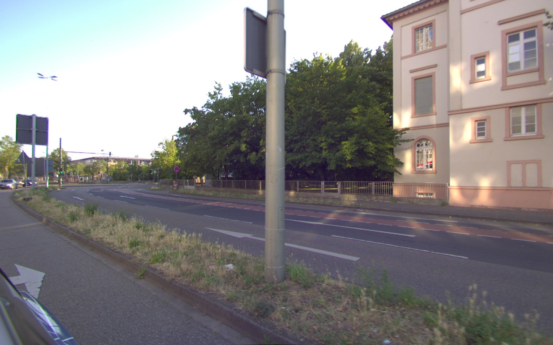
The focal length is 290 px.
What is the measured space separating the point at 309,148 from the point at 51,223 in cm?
1477

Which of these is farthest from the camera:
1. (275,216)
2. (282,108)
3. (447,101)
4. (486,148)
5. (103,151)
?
(103,151)

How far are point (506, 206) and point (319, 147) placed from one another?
1034 centimetres

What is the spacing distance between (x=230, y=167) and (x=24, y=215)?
1999cm

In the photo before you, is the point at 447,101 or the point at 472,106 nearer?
the point at 472,106

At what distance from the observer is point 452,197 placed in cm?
1790

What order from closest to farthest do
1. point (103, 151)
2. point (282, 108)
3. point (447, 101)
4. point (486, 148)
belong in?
point (282, 108) → point (486, 148) → point (447, 101) → point (103, 151)

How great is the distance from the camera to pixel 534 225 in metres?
9.83

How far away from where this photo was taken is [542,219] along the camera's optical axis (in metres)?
10.7

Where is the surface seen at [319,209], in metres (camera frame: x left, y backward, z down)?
(-2.54, -15.47, 1.98)

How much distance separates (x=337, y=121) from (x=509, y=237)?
554 inches

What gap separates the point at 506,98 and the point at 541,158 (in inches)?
118

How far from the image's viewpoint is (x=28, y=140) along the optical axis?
27527mm

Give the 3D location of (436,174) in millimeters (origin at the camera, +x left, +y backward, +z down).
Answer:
(-10620, -18611, 192)

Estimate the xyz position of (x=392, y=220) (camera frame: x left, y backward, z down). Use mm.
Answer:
(-4544, -10856, 1791)

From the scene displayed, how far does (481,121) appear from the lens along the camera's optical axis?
46.1 feet

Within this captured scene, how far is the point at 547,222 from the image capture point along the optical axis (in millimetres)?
10069

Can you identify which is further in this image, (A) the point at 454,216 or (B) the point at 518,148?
(B) the point at 518,148

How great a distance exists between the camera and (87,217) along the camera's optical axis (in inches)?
348

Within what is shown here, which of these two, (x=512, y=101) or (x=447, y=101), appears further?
(x=447, y=101)

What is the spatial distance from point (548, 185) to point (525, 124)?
2.72m

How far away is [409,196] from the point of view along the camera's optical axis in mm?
16377

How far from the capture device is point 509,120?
1318 centimetres
